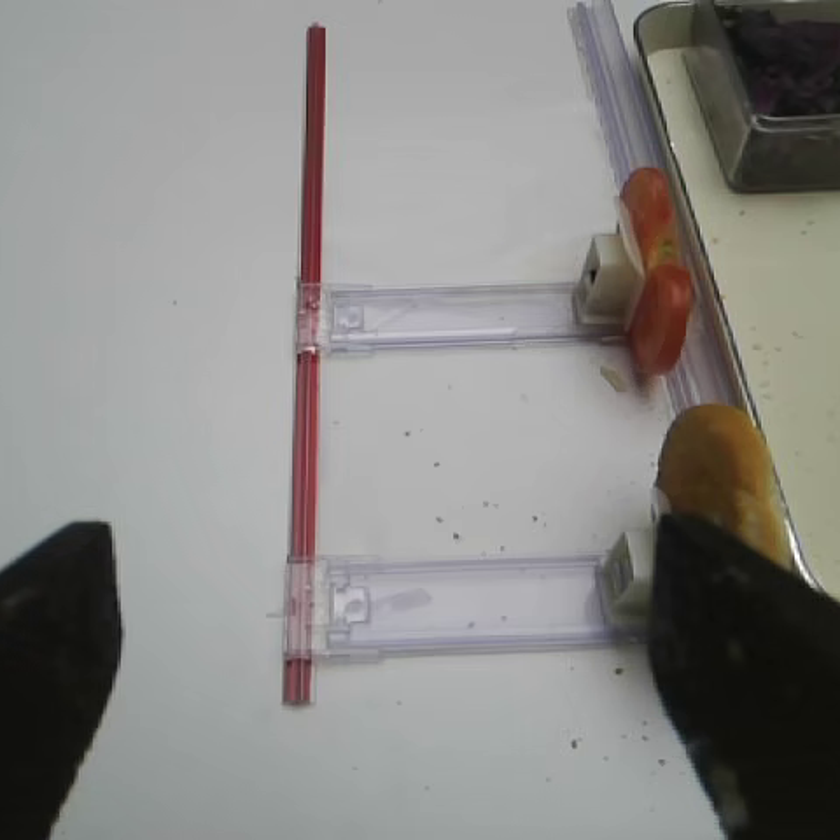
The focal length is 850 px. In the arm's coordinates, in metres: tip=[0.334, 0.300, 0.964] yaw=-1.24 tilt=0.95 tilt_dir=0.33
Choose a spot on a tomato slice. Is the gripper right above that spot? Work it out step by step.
Tomato slice: pixel (655, 333)
Going straight down, the gripper lands at: (374, 793)
Offset right in the picture ≈ 0.114 m
Offset up in the picture ≈ 0.163 m
Picture right, in the arm's axes = (cos(yaw), sin(yaw)) = (cos(-1.24), sin(-1.24)) = (0.325, -0.946)
Picture up, in the arm's axes = (-sin(yaw), cos(yaw)) = (0.946, 0.325)
Move = offset right × picture right + offset up × picture up = 0.114 × (0.325, -0.946) + 0.163 × (0.946, 0.325) = (0.191, -0.055) m
Goal = tip + move = (0.334, 0.300) + (0.191, -0.055) = (0.525, 0.245) m
Length of the move = √(0.191² + (-0.055)²) = 0.199 m
Lined up (within 0.02 m)? 0.199 ≥ 0.02, so no
